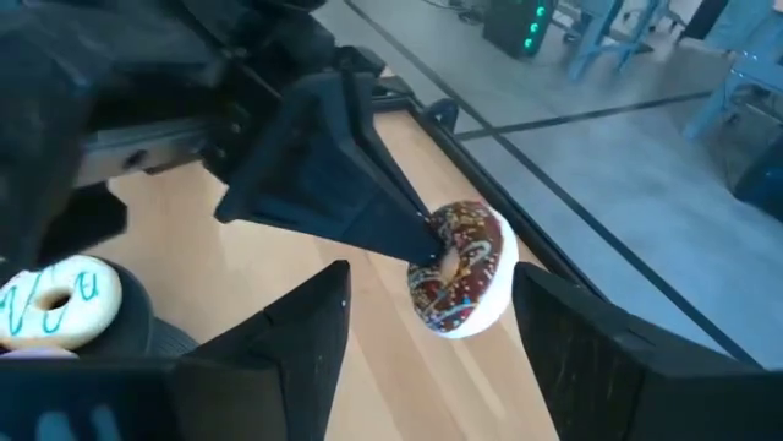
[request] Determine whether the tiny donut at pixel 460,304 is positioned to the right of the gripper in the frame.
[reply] yes
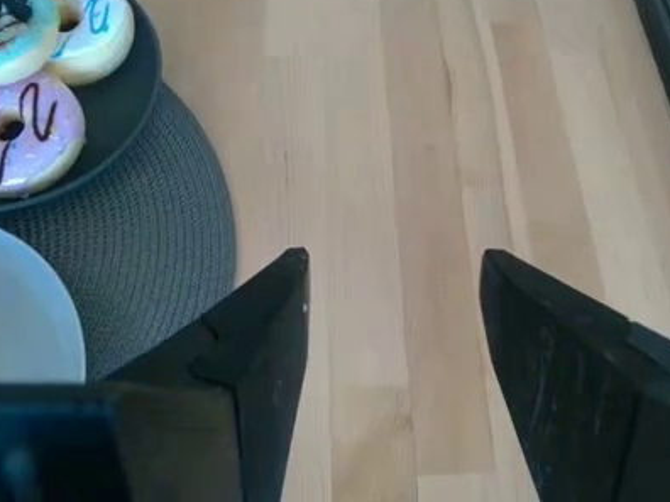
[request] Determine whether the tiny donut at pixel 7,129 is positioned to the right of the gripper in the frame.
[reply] no
